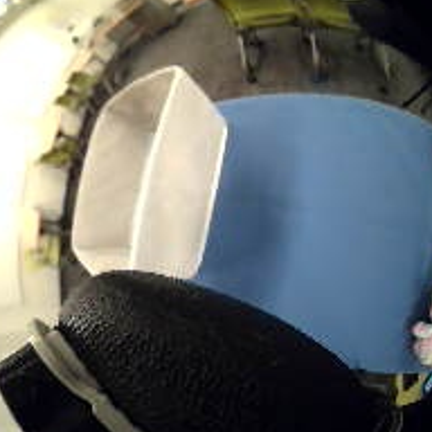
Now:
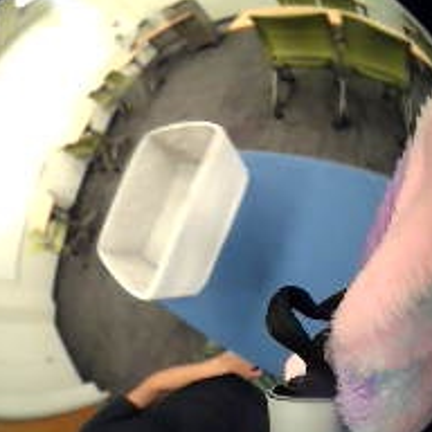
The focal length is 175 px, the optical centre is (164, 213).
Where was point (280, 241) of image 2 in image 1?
[283, 192]
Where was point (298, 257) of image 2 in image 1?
[309, 206]
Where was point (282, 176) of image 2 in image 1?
[267, 119]
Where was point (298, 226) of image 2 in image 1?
[300, 169]
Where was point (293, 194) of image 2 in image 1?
[285, 135]
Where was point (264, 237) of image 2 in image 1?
[263, 191]
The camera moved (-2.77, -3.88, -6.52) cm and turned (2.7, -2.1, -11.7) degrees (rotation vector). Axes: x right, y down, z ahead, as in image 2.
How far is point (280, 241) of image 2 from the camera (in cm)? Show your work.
Match in image 1: (283, 192)
Lens distortion: too large to triangulate
Estimated depth ≈ 30.7 cm
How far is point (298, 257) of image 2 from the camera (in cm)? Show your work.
Match in image 1: (309, 206)
Lens distortion: too large to triangulate
Estimated depth ≈ 27.6 cm
